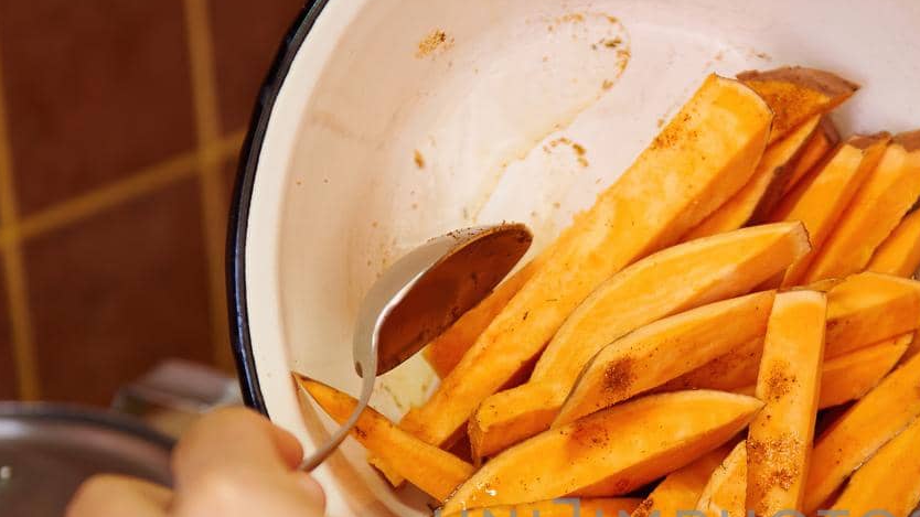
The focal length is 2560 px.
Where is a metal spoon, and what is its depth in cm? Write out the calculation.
Pixel: (424, 304)
Opposite edges: (301, 469), (501, 223)
Apparent size = √((501 − 301)² + (469 − 223)²) = 317 px
Physical size ≈ 7.4 cm
Distance from the camera = focal length × physical size ÷ apparent size = 2560 × 7.4 ÷ 317 = 59.8 cm
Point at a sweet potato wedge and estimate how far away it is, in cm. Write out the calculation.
Pixel: (610, 243)
Opposite edges: (413, 433), (755, 95)
Apparent size = √((755 − 413)² + (433 − 95)²) = 481 px
Physical size ≈ 11.5 cm
Distance from the camera = focal length × physical size ÷ apparent size = 2560 × 11.5 ÷ 481 = 61.2 cm
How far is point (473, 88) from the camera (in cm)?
63.2
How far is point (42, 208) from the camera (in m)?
0.834
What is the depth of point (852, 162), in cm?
62.7
